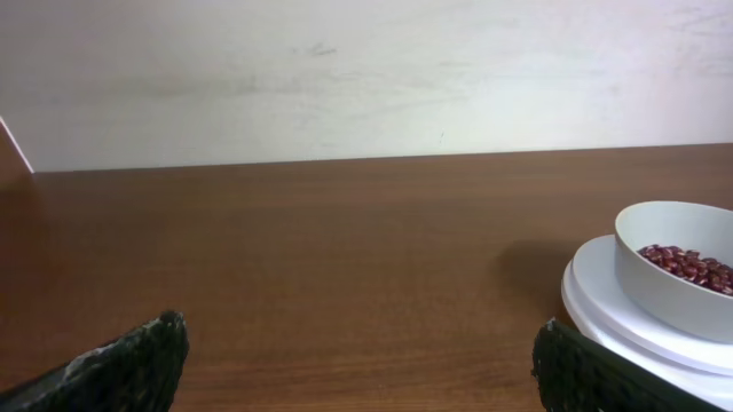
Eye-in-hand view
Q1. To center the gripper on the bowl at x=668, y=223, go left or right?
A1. Right, I think.

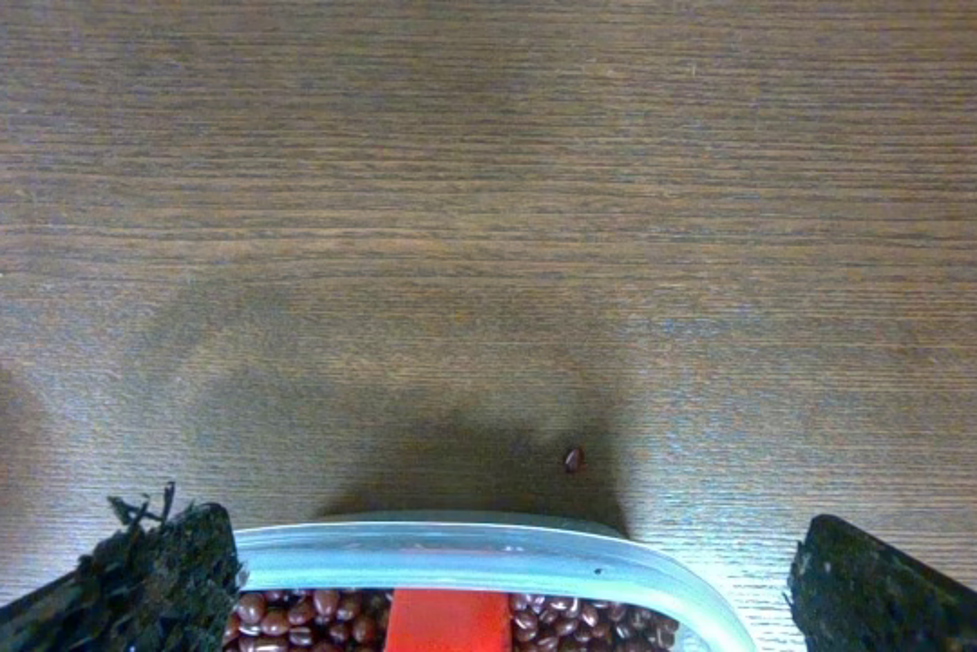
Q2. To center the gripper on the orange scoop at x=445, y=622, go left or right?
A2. Left, I think.

